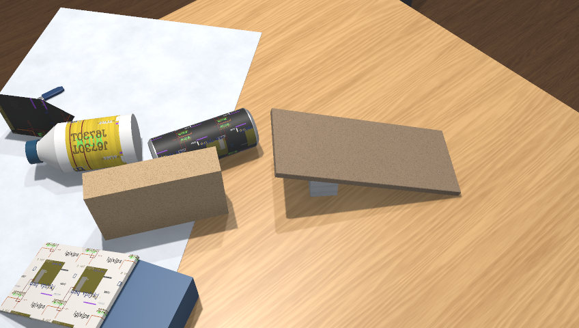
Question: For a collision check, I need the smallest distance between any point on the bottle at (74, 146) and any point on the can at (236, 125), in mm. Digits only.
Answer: 14

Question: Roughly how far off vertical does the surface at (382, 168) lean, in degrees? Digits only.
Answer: 74

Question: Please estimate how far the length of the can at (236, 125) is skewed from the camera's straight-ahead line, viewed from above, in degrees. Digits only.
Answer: 67

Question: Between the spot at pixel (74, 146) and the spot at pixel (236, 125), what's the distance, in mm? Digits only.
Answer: 198

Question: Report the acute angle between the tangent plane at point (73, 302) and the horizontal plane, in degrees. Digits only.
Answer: 20

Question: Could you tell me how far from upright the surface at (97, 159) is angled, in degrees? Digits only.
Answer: 10

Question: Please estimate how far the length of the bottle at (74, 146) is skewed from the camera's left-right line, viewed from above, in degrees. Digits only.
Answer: 9

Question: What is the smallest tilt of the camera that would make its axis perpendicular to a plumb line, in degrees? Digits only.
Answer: 52

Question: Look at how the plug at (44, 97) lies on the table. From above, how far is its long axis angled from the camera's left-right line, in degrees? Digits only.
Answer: 38

